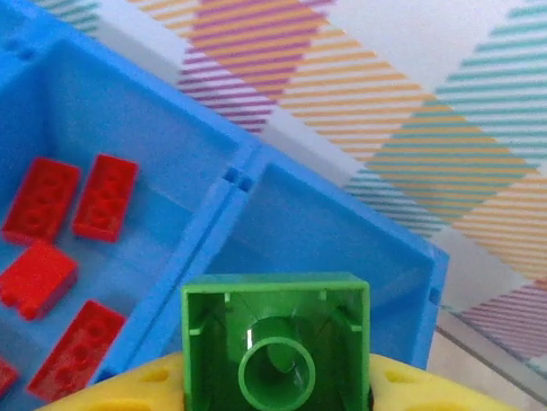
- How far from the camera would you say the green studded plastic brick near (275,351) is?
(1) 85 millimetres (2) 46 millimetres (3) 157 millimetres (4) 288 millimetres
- (1) 85 millimetres
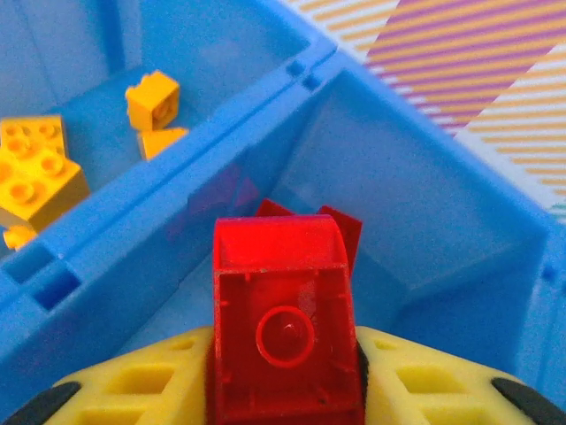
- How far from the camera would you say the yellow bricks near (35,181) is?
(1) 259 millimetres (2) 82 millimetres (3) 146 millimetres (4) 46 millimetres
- (3) 146 millimetres
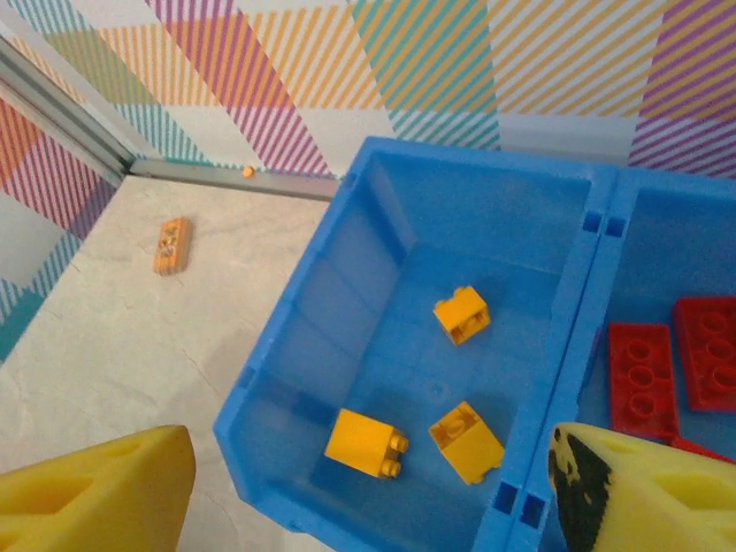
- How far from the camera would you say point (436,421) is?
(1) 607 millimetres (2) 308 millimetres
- (2) 308 millimetres
